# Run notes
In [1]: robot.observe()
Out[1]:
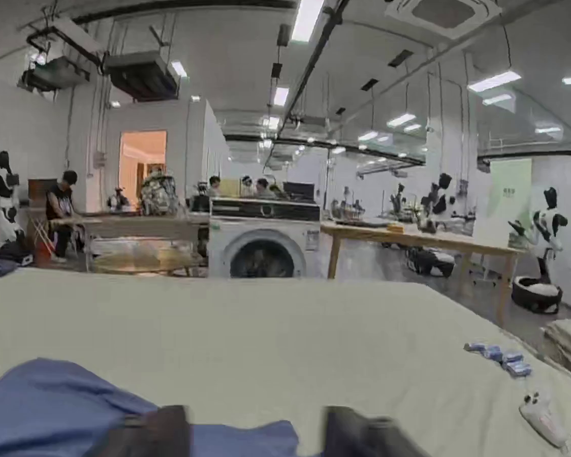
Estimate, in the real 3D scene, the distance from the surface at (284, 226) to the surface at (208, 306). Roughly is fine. Just about 0.8 m.
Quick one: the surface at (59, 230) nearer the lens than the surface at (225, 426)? no
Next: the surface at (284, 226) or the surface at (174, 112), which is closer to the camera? That's the surface at (284, 226).
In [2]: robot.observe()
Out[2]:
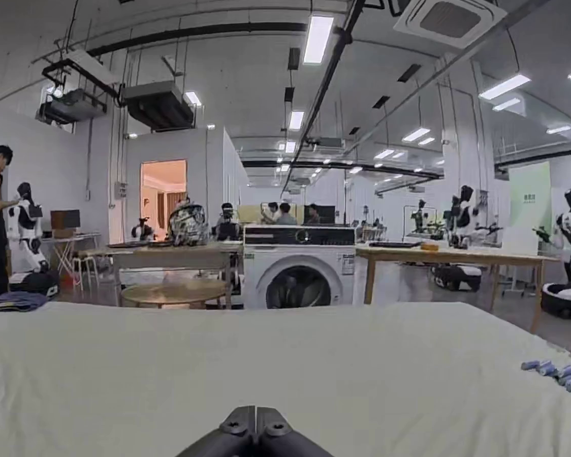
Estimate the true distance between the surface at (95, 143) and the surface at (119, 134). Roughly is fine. roughly 0.6 m
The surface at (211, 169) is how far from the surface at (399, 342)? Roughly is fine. It's about 6.2 m.
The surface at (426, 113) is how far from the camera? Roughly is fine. Estimated at 7.3 m.
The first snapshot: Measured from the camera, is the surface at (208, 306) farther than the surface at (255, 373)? yes
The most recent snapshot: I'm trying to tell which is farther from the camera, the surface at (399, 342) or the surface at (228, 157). the surface at (228, 157)
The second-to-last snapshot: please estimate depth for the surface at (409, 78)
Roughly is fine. The surface at (409, 78) sits about 6.4 m away.
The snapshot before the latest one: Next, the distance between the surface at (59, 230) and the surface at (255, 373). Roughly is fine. Straight line: 4.0 m.
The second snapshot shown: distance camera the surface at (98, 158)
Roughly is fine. Approximately 5.3 m.
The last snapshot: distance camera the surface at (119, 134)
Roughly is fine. Somewhere near 5.7 m.
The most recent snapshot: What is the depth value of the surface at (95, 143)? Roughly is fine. Roughly 5.3 m.
